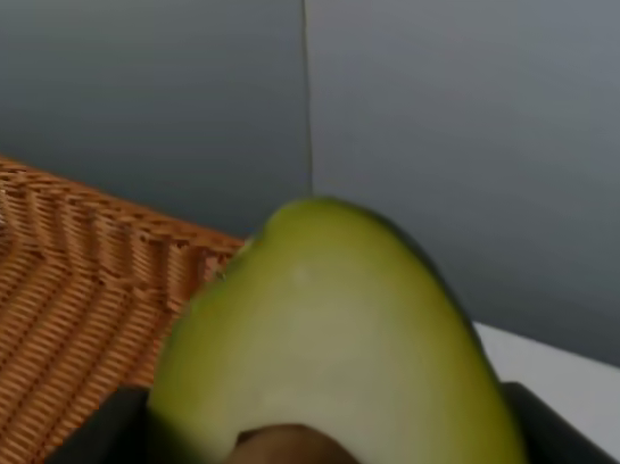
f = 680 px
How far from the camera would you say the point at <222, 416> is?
9.1 centimeters
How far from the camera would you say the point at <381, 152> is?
49.8 centimeters
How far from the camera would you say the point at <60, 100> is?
60.7 centimeters
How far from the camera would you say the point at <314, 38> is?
44.0 centimeters
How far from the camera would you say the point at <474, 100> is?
42.6 centimeters
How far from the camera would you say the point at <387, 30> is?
41.2 centimeters
